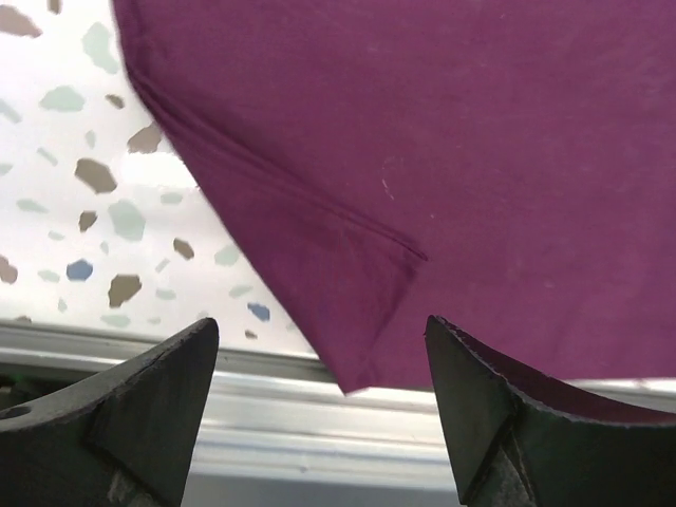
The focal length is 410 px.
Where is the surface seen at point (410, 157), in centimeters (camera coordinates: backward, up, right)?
(-22.2, 5.4, 3.5)

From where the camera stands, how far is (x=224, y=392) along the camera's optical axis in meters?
0.269

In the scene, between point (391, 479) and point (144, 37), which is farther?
point (391, 479)

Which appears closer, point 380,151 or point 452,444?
point 452,444

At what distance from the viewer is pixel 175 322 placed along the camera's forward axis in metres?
0.250

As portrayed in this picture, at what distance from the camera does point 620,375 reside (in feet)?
0.952

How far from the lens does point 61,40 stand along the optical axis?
0.190m

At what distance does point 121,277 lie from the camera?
23.6 centimetres

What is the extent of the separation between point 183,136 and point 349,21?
100mm

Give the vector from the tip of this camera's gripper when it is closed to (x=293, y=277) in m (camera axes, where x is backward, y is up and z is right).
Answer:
(-0.094, 0.013, -0.022)

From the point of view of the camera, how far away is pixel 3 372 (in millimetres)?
243

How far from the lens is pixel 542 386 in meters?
0.085

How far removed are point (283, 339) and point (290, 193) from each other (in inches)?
3.71

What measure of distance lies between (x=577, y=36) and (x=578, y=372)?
8.40 inches

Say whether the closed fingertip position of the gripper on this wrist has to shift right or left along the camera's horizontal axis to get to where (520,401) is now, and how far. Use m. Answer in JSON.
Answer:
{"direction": "right", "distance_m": 0.041}

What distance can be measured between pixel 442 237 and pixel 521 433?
173mm

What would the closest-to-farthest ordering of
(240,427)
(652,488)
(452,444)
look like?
1. (652,488)
2. (452,444)
3. (240,427)

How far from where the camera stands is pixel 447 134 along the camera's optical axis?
21.9cm

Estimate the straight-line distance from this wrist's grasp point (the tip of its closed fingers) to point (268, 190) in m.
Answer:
0.101

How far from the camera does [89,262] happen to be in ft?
0.758

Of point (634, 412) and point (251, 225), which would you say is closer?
point (634, 412)

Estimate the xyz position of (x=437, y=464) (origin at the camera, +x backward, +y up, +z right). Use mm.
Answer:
(-306, -155, 70)

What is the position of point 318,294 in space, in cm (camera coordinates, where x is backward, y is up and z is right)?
(-24.7, -2.2, -1.6)

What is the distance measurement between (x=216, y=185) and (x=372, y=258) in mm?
96

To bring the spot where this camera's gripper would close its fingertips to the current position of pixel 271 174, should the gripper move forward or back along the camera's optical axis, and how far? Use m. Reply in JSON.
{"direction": "forward", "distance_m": 0.072}

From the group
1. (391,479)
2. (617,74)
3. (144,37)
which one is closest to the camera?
(144,37)

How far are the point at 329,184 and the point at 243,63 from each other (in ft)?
0.238
